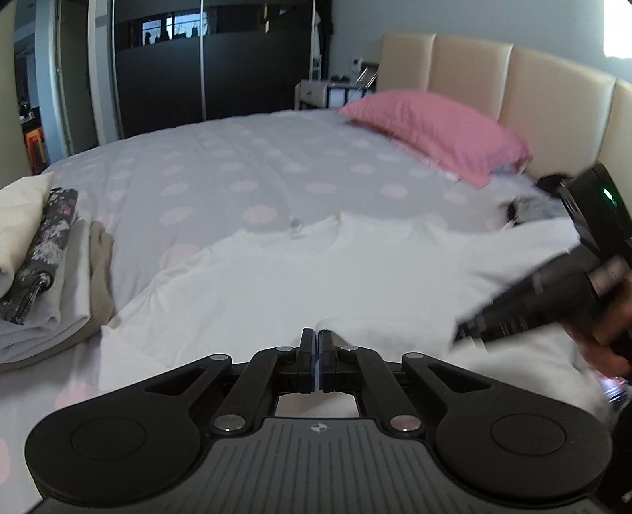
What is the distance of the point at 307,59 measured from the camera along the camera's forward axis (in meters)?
2.02

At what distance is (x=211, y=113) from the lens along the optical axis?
200.2 centimetres

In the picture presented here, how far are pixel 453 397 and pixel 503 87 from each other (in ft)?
4.35

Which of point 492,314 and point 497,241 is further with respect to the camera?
point 497,241

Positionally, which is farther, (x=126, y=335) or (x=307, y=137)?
(x=307, y=137)

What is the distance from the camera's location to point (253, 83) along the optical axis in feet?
6.51

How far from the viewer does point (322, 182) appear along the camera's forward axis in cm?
72.4

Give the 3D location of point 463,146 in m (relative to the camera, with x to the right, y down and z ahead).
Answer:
(0.474, -0.361, 0.851)

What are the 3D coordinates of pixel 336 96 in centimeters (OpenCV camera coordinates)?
(11.8, -95.8, 162.7)

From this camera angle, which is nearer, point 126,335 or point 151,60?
point 126,335

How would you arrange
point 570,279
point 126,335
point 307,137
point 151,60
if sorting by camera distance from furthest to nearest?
point 151,60 > point 307,137 > point 126,335 > point 570,279

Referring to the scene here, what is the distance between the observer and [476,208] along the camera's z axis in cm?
68.3

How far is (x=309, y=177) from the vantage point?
2.439 ft

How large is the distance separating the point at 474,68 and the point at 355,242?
111.7 centimetres

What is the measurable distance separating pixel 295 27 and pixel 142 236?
7.229 feet

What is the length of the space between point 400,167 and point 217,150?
0.58m

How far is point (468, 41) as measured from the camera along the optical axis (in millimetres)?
953

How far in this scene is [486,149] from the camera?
33.41 inches

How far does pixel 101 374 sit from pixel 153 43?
2.27 meters

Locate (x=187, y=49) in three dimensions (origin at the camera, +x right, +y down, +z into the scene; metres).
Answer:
(-0.924, -1.499, 1.650)

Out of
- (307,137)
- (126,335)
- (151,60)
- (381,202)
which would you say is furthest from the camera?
(151,60)

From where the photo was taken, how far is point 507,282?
0.42 metres

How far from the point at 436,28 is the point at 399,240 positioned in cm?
140.5
